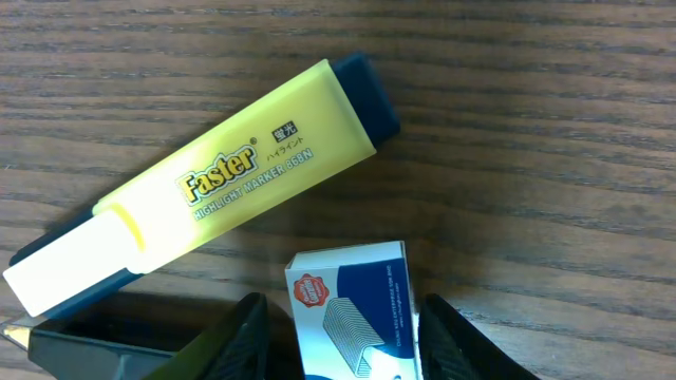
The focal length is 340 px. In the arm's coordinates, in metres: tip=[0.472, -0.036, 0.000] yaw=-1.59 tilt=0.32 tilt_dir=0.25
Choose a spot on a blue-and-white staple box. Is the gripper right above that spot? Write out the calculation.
Blue-and-white staple box: pixel (351, 307)
Spot straight below the gripper: (337, 311)
Gap right in the picture ≈ 0.004 m
Gap up in the picture ≈ 0.005 m
Picture right, in the arm's axes = (cos(yaw), sin(yaw)) = (cos(-1.59), sin(-1.59)) = (-0.019, -1.000)
Picture up, in the arm's axes = (-sin(yaw), cos(yaw)) = (1.000, -0.019)
Move = gap right × picture right + gap up × picture up = 0.004 × (-0.019, -1.000) + 0.005 × (1.000, -0.019) = (0.005, -0.004) m
New position = tip + move = (0.472, -0.036) + (0.005, -0.004) = (0.477, -0.040) m
Distance to move = √(0.005² + (-0.004)²) = 0.006 m
Lined up (within 0.02 m)? 0.006 < 0.02, so yes
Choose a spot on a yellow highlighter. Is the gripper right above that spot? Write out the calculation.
Yellow highlighter: pixel (212, 179)
Spot straight below the gripper: (337, 311)
Gap right in the picture ≈ -0.031 m
Gap up in the picture ≈ 0.036 m
Picture right, in the arm's axes = (cos(yaw), sin(yaw)) = (cos(-1.59), sin(-1.59)) = (-0.019, -1.000)
Picture up, in the arm's axes = (-sin(yaw), cos(yaw)) = (1.000, -0.019)
Move = gap right × picture right + gap up × picture up = -0.031 × (-0.019, -1.000) + 0.036 × (1.000, -0.019) = (0.037, 0.030) m
New position = tip + move = (0.472, -0.036) + (0.037, 0.030) = (0.509, -0.006) m
Distance to move = √(0.037² + 0.030²) = 0.048 m
Lined up (within 0.02 m)? 0.048 ≥ 0.02, so no
